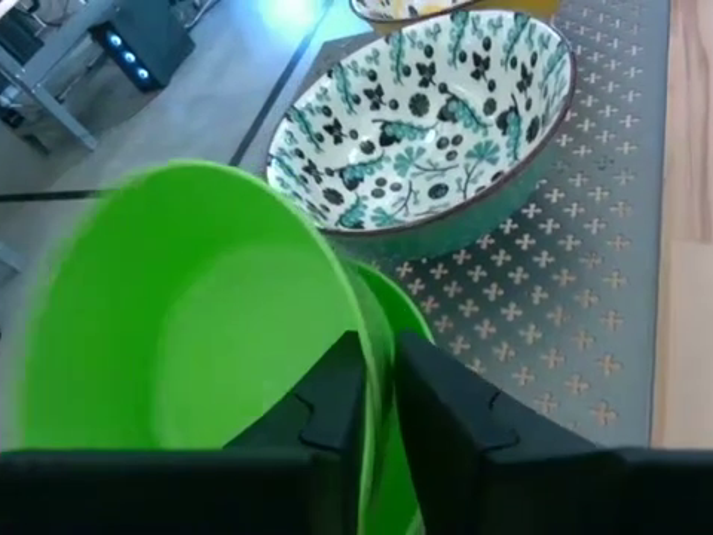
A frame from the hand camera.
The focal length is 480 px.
Input: Looking at this photo, what's the depth of the rack at column 572, row 283?
Output: 17.4 cm.
Input: What's the depth to the tilted green bowl at column 193, row 327?
Output: 14.6 cm.
Input: What is the depth value of the point at column 284, row 79?
Output: 245.5 cm.
Input: Distance of the point at column 250, row 107 from the lens?
Output: 243.4 cm.
Input: Between the point at column 233, row 399 and the point at column 147, row 45, which is at greater depth?
Output: The point at column 147, row 45.
Input: Tell me the distance between the camera and the point at column 577, row 147.
Output: 20.8 cm.
